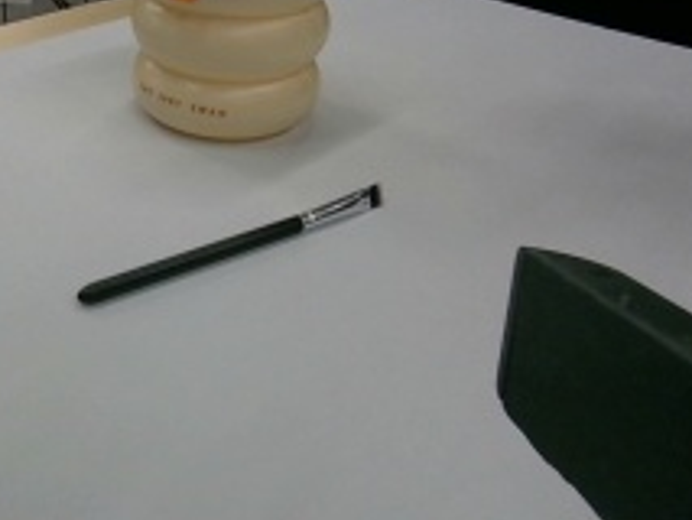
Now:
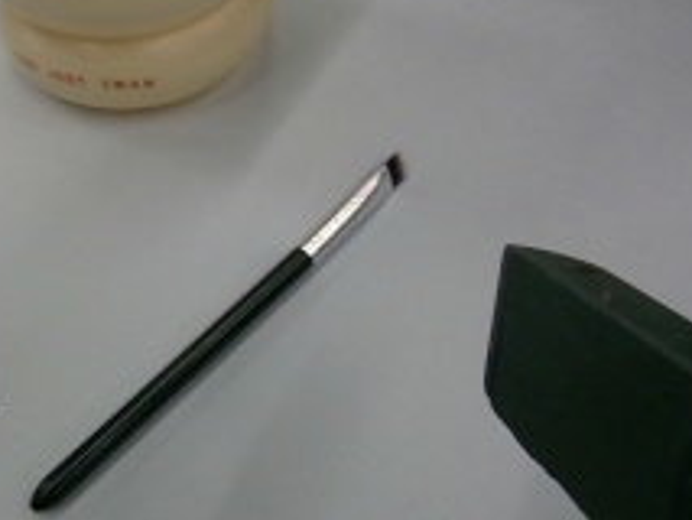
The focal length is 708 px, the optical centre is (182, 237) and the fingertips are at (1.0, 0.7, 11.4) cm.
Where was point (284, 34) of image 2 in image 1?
[320, 125]
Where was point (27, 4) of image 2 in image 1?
[157, 47]
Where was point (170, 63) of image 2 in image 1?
[239, 107]
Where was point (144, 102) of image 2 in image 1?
[216, 132]
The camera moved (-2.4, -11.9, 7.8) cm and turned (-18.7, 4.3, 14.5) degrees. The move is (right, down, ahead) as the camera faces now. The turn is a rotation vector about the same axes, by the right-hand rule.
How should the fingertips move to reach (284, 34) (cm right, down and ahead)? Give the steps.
In image 1: (320, 125)
Lens distortion: small
Without the rotation = (320, 125) rotated by (18.7, -4.3, -14.5) degrees = (212, -159)
Disparity in y = -159 - 34 = -193 px
Pixels from centre = -159 - 237 = -396 px
Depth = (focal length · move down - pixels from centre · move ahead) / disparity = (708 · (-11.9) - (-396) · 7.8) / (-193) = (-8425.2 - (-3088.8)) / (-193) = -5336.4 / (-193) = 27.6 cm
Right of the camera = (x - centre x) · depth / focal length = (284 - 182) · 27.6 / 708 = 4.0 cm
Down from the camera = (y - centre y) · depth / focal length = (34 - 237) · 27.6 / 708 = -7.9 cm
Offset = (right, down, depth) - fingertips = (4.0, -7.9, 27.6) - (1.0, 0.7, 11.4) = (3.0, -8.6, 16.2) cm
If I closed now, would that point be between the fingertips? no
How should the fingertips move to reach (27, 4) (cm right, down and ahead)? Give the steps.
In image 1: (157, 47)
Lens distortion: small
Without the rotation = (157, 47) rotated by (18.7, -4.3, -14.5) degrees = (8, -213)
Disparity in y = -213 - 4 = -217 px
Pixels from centre = -213 - 237 = -450 px
Depth = (focal length · move down - pixels from centre · move ahead) / disparity = (708 · (-11.9) - (-450) · 7.8) / (-217) = (-8425.2 - (-3510)) / (-217) = -4915.2 / (-217) = 22.7 cm
Right of the camera = (x - centre x) · depth / focal length = (27 - 182) · 22.7 / 708 = -5.0 cm
Down from the camera = (y - centre y) · depth / focal length = (4 - 237) · 22.7 / 708 = -7.5 cm
Offset = (right, down, depth) - fingertips = (-5.0, -7.5, 22.7) - (1.0, 0.7, 11.4) = (-6.0, -8.2, 11.3) cm
If I closed now, would that point be between the fingertips? no
